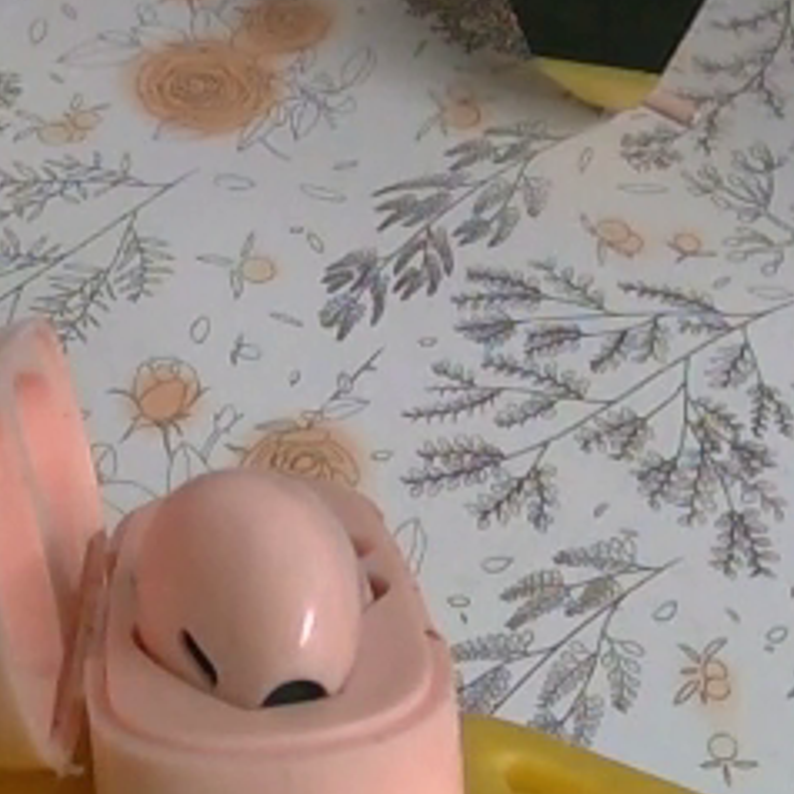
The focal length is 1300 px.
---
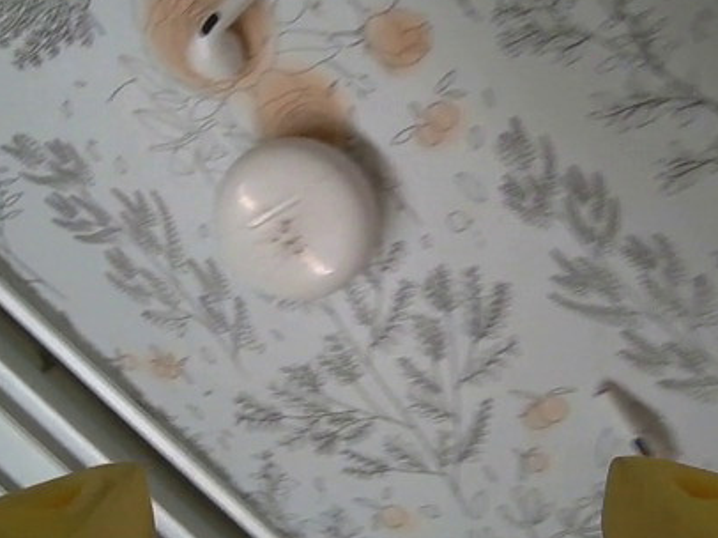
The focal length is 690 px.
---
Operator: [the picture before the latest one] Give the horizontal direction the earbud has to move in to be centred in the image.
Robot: right
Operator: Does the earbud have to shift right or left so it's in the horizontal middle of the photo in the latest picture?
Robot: right
